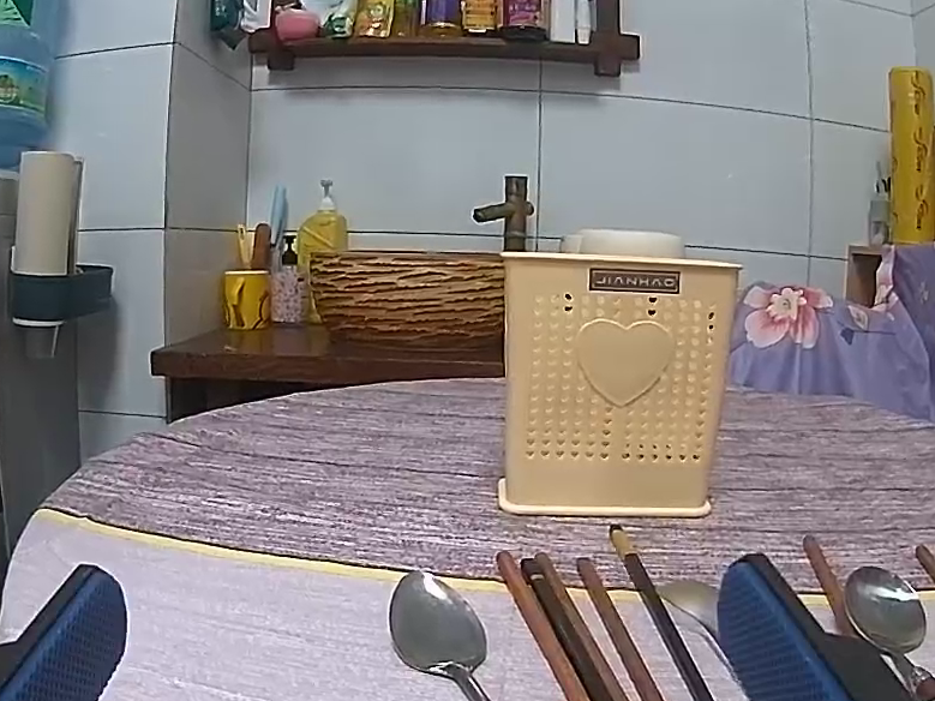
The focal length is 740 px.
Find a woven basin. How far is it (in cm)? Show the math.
Pixel: (418, 298)
Opposite edges: (406, 340), (408, 252)
Span in pixels = √((408 − 406)² + (340 − 252)²) = 88 px
Physical span ≈ 12.8 cm
Depth = focal length × physical span / span in pixels = 740 × 12.8 / 88 = 107.6 cm
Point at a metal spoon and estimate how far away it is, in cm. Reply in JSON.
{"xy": [437, 634], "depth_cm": 27.2}
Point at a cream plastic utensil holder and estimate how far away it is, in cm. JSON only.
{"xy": [617, 346], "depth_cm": 41.0}
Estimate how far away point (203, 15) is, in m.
1.134
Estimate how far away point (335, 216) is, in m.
1.397
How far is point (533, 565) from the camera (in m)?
0.347
